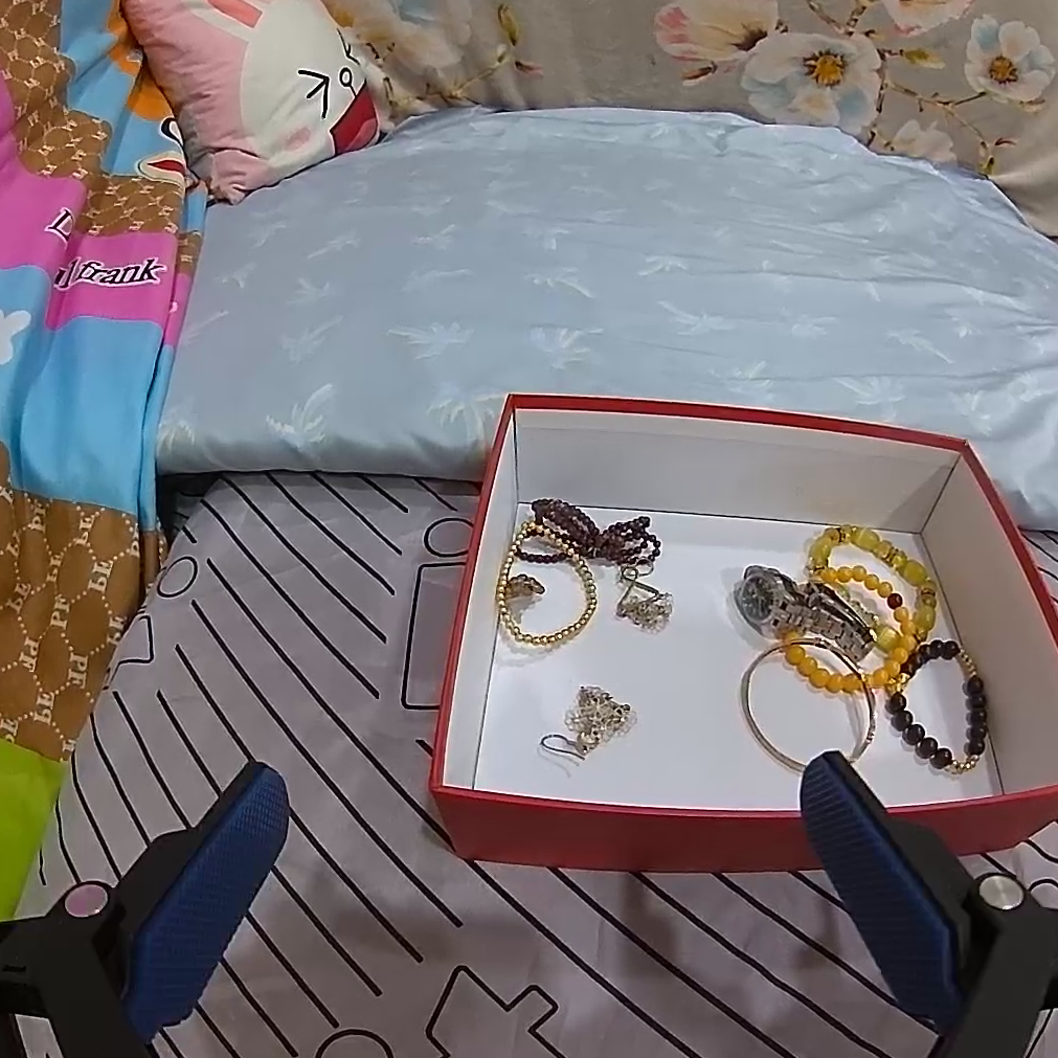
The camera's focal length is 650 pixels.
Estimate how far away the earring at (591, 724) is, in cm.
25.5
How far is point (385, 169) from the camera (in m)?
0.64
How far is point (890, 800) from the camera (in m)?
0.21
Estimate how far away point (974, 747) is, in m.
0.22
